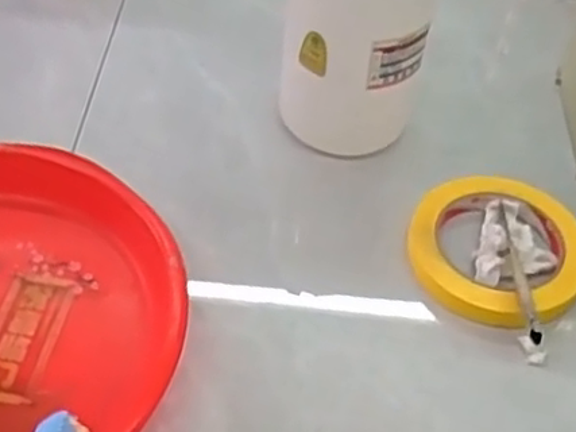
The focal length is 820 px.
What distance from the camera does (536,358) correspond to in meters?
0.477

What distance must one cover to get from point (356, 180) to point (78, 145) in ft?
0.645

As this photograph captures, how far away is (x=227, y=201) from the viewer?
55.3 centimetres

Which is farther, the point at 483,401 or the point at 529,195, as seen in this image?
the point at 529,195

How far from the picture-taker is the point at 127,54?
2.067ft

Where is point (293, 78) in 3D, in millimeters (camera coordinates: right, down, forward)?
(4, -95, 569)

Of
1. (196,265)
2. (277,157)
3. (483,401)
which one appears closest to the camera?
(483,401)

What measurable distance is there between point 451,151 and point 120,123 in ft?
0.783

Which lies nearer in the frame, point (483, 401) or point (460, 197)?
point (483, 401)

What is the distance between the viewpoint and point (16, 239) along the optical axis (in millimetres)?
505

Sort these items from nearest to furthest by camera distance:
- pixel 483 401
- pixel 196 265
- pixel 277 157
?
pixel 483 401 < pixel 196 265 < pixel 277 157

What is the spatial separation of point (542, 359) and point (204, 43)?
35.0cm

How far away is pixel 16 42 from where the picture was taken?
64.9cm

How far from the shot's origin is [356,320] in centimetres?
48.6

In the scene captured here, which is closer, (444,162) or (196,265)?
(196,265)

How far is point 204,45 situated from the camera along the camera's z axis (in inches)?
25.54

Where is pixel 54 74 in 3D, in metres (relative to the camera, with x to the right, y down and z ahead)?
(-0.186, -0.112, 0.646)

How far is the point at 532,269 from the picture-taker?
51.2 cm

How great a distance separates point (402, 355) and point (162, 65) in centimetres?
29.6

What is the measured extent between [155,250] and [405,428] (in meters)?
0.173

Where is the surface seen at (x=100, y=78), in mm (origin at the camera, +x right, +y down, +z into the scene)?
(-140, -103, 609)

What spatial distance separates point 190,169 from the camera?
1.858 ft

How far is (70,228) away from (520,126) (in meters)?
0.331
